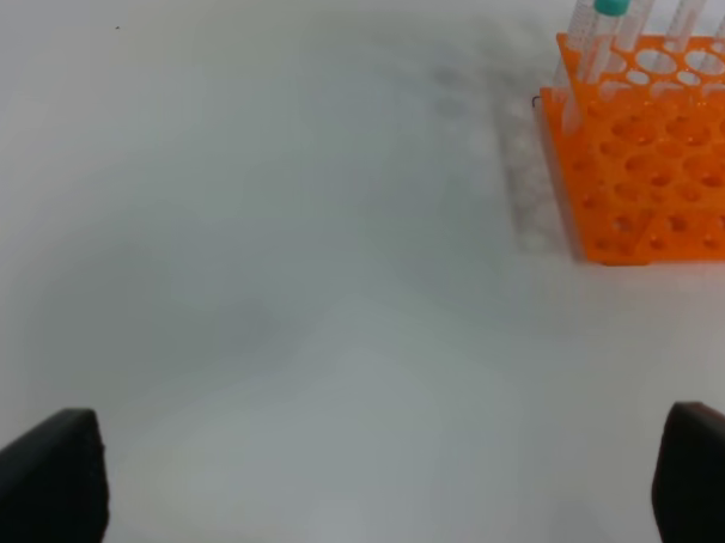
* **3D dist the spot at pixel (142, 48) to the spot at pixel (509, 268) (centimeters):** 33.6
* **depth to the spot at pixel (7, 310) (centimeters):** 42.0
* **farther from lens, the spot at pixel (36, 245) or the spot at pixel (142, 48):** spot at pixel (142, 48)
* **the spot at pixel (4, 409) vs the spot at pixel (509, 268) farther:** spot at pixel (509, 268)
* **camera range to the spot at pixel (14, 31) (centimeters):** 58.0
